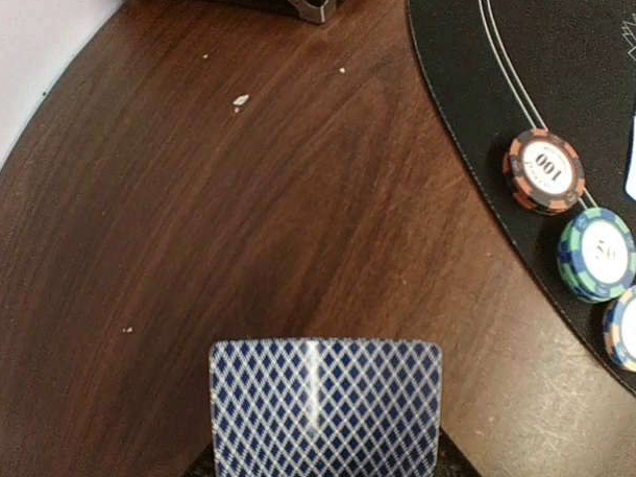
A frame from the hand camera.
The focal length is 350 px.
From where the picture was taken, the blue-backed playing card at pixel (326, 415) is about 6cm away.
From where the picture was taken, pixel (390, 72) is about 17cm away.
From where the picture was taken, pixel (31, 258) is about 17cm away.
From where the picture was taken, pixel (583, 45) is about 16cm away.
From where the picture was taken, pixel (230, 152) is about 16cm away.
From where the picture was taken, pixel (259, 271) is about 15cm away.
